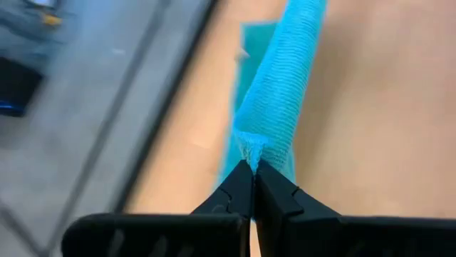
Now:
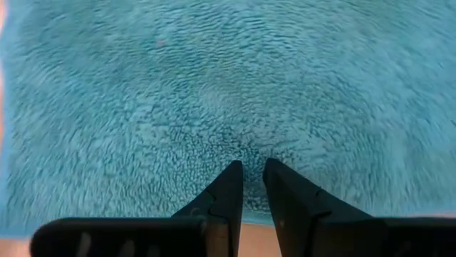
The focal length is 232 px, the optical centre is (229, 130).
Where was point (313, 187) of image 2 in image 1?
on the gripper
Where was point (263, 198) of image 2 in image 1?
on the gripper
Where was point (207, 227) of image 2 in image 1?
on the gripper
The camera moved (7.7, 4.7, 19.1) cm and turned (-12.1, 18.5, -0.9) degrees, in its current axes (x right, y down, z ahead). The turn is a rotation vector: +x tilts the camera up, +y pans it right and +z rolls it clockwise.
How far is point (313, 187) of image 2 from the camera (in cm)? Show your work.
Same point in image 1: it moves with the camera, so can't triangulate
Depth: about 7.6 cm
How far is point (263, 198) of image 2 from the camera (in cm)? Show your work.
Same point in image 1: it moves with the camera, so can't triangulate
Depth: about 10.5 cm
